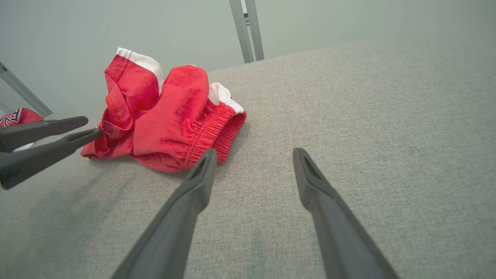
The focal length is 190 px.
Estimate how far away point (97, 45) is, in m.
0.69
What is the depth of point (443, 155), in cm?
16.7
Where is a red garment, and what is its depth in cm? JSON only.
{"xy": [162, 127], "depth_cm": 17.9}
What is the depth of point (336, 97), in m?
0.25
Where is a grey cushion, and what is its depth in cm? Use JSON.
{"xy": [383, 104], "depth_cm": 22.6}
